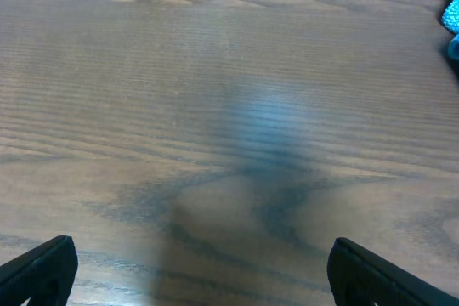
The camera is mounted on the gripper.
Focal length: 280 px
> I need to know whether the cloth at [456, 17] is less than 800 millimetres from the hand's fingertips. Format: JSON
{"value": true}
